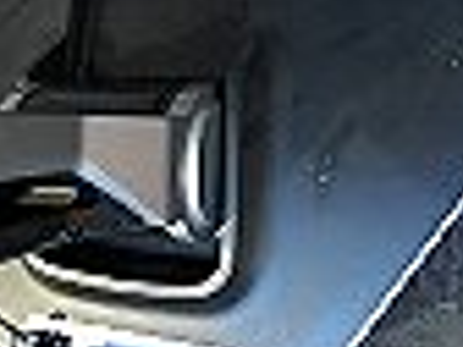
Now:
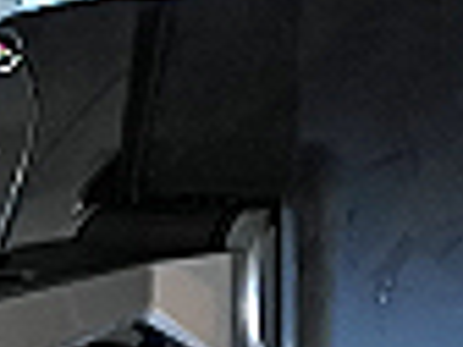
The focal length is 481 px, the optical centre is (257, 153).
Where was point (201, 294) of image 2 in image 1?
[136, 153]
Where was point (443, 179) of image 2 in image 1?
[390, 60]
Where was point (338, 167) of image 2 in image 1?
[288, 49]
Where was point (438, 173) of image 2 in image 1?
[385, 55]
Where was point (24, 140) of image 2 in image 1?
out of view
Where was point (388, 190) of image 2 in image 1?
[336, 71]
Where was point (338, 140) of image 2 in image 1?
[290, 21]
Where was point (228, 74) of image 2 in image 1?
out of view
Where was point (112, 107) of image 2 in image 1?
out of view
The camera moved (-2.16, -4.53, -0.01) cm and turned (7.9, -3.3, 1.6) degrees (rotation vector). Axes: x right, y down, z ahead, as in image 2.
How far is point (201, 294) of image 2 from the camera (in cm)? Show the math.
In image 1: (136, 153)
Lens distortion: small
Corrected for the turn = (136, 153) rotated by (-7.9, 3.3, -1.6) degrees = (165, 222)
Shift in y = 222 - 294 = -72 px
Pixels from centre = 222 - 153 = 69 px
Depth = (focal length * move down - pixels from centre * move ahead) / shift = (481 * (-4.53) - 69 * (-0.01)) / (-72) = (-2178.93 - (-0.69)) / (-72) = -2178.24 / (-72) = 30.3 cm
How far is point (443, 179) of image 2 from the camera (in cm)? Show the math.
In image 1: (390, 60)
Lens distortion: small
Corrected for the turn = (390, 60) rotated by (-7.9, 3.3, -1.6) degrees = (416, 122)
Shift in y = 122 - 179 = -57 px
Pixels from centre = 122 - 153 = -31 px
Depth = (focal length * move down - pixels from centre * move ahead) / shift = (481 * (-4.53) - (-31) * (-0.01)) / (-57) = (-2178.93 - 0.31) / (-57) = -2179.24 / (-57) = 38.2 cm
